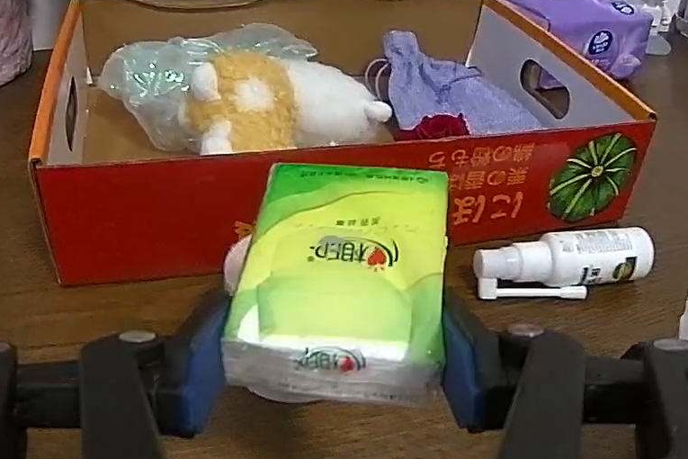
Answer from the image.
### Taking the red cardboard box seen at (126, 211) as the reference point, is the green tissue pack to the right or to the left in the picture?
right

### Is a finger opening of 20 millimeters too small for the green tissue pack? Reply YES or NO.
YES

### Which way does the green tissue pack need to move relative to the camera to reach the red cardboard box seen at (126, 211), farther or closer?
farther

